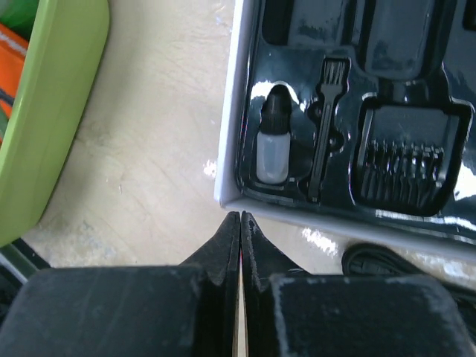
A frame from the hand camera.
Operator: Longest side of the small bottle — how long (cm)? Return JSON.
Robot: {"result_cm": 6}
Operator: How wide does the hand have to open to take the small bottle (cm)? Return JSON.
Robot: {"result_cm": 2}
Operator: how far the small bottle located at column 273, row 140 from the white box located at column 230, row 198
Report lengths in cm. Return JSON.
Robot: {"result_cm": 5}
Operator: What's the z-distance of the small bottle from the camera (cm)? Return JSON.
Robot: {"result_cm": 18}
